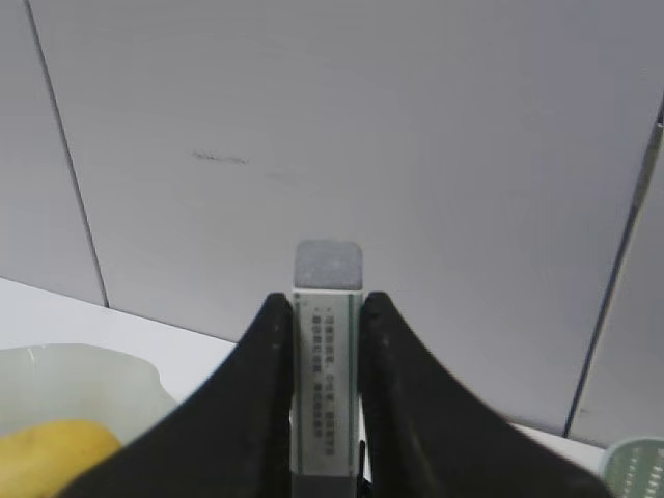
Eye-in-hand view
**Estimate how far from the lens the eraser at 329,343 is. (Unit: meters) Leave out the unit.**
0.114

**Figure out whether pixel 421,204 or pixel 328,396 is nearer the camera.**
pixel 328,396

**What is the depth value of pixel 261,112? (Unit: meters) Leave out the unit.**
0.325

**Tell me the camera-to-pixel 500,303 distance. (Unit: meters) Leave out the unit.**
0.327

